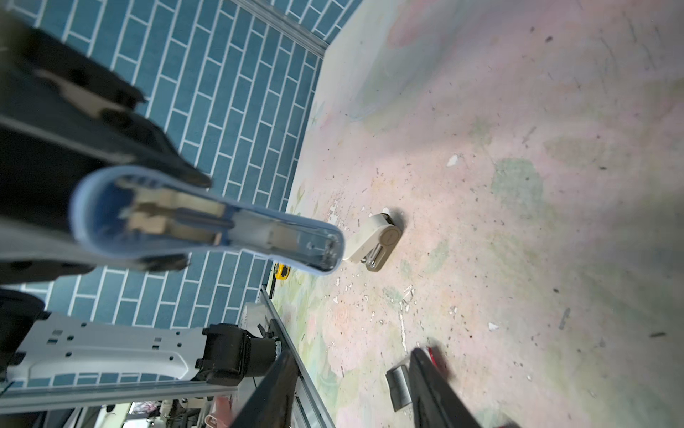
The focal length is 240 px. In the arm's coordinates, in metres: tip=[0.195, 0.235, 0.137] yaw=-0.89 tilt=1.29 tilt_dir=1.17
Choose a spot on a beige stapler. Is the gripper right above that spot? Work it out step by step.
Beige stapler: at (371, 244)
Spot straight below the gripper: (514, 367)
Gap right in the image ≈ -0.093 m
Gap up in the image ≈ 0.112 m
Image right, in the arm's axes = (cos(yaw), sin(yaw)) = (cos(-0.89), sin(-0.89)) = (0.629, -0.777)
Image up, in the arm's axes = (-sin(yaw), cos(yaw)) = (0.777, 0.629)
Move = gap right × image right + gap up × image up = -0.093 × (0.629, -0.777) + 0.112 × (0.777, 0.629) = (0.029, 0.143) m
Target = tip + move = (0.195, 0.235) + (0.029, 0.143) = (0.224, 0.378) m
Distance to move = √(0.029² + 0.143²) = 0.146 m
Lined up (within 0.02 m)? 0.146 ≥ 0.02, so no
